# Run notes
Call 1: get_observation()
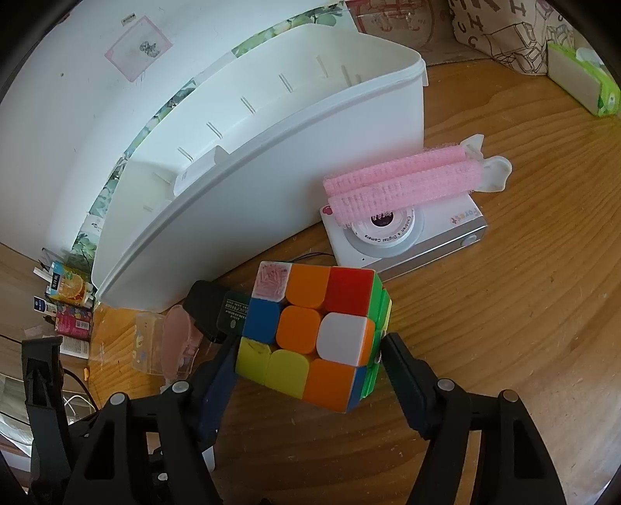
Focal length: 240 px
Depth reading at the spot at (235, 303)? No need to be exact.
About 0.13 meters.

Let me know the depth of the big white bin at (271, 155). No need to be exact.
Roughly 0.10 meters.

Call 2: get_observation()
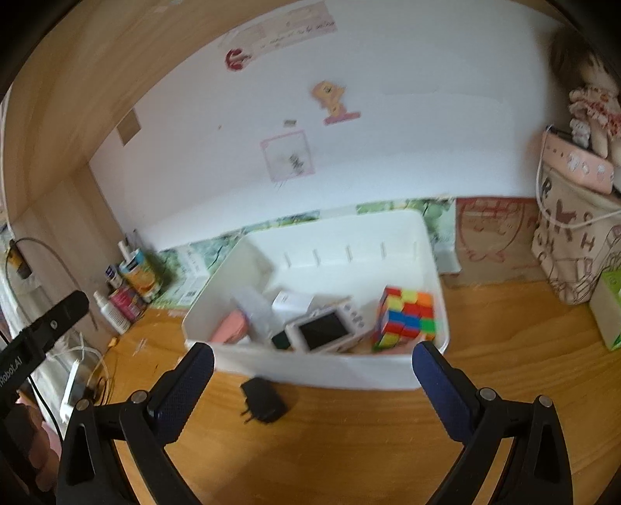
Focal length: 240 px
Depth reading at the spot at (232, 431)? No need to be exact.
Approximately 0.24 meters.

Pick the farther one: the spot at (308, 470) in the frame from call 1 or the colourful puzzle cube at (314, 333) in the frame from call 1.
The spot at (308, 470) in the frame from call 1.

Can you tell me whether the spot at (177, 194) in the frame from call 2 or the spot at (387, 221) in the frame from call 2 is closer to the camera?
The spot at (387, 221) in the frame from call 2 is closer to the camera.

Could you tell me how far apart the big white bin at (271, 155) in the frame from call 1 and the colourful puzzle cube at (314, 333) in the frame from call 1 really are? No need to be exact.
That's roughly 0.08 meters.

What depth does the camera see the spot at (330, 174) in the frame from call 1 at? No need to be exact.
Looks like 0.13 meters.

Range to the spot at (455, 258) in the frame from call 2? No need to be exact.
Close to 0.34 meters.

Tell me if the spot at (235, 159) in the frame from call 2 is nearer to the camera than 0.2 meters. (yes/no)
No.

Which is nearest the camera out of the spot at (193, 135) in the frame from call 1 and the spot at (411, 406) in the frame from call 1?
The spot at (411, 406) in the frame from call 1 is the nearer one.

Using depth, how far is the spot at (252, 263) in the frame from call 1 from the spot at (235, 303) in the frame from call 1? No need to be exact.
I'd say 0.06 meters.

